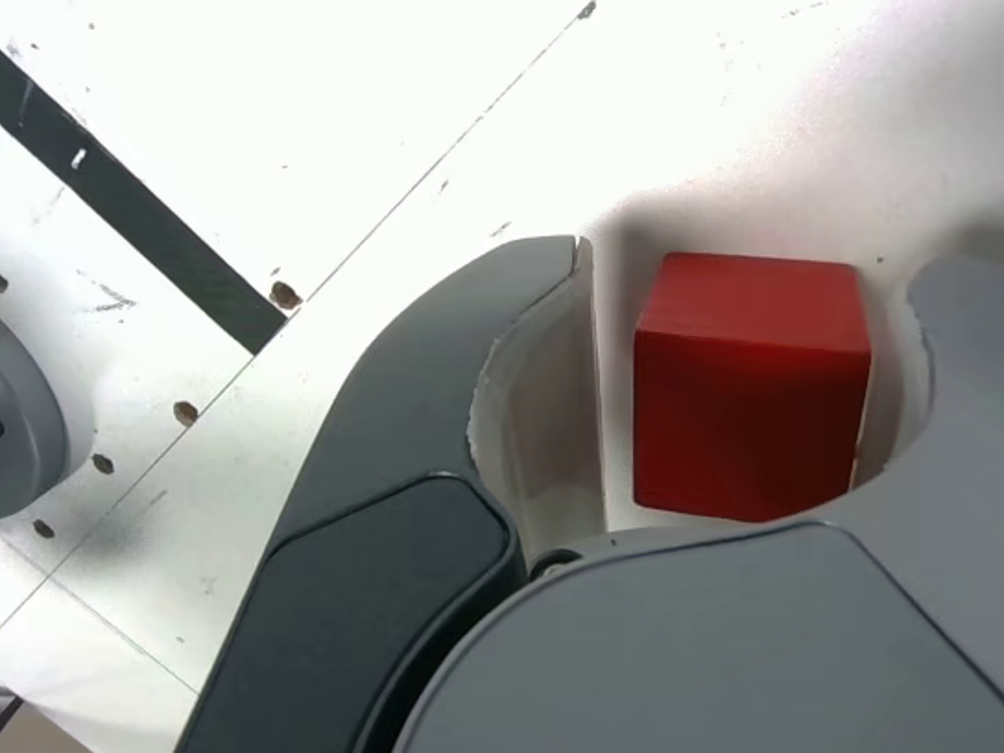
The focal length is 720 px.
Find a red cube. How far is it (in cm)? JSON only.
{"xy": [752, 392], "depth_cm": 12.5}
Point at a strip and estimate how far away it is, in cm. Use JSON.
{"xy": [130, 198], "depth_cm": 19.3}
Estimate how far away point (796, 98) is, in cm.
14.1
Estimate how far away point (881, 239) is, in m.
0.149
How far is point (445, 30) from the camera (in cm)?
15.2
